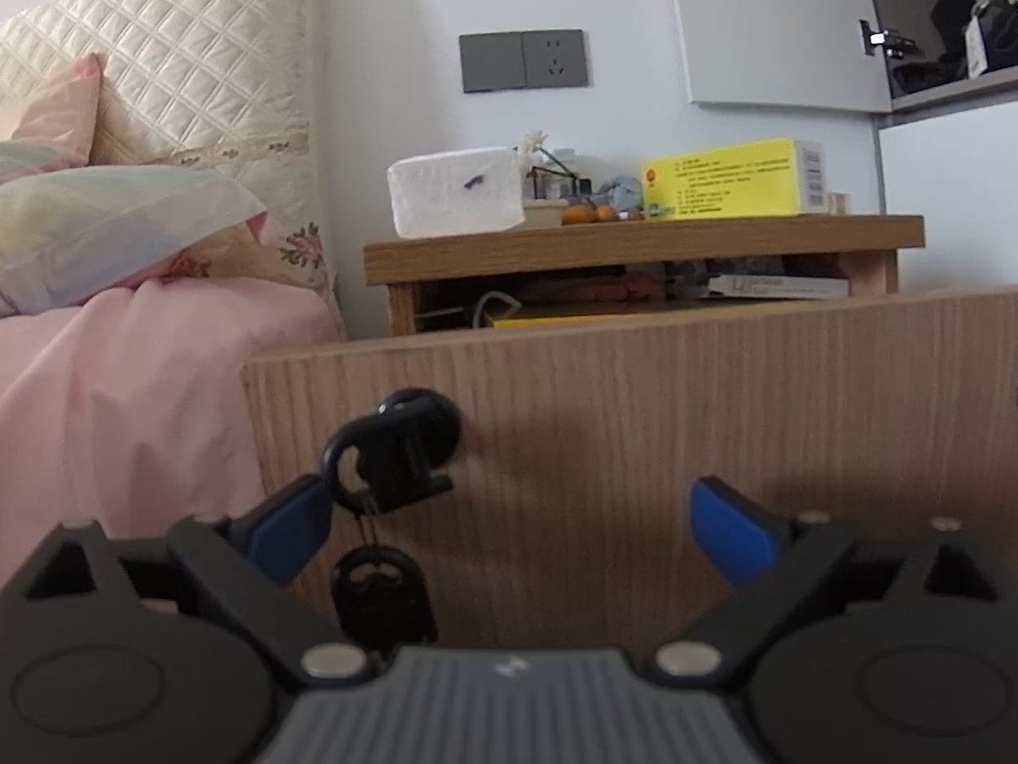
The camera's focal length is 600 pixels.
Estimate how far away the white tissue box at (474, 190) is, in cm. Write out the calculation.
True size ~ 8.8 cm
Edge pixels: (391, 198), (521, 187)
Size in pixels = sqrt((521 - 391)**2 + (198 - 187)**2) = 130 px
Depth = focal length * true size / size in pixels = 600 * 8.8 / 130 = 40.6 cm
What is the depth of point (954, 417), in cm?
16.4
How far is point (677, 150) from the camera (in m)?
0.791
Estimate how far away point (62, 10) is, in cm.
58.3
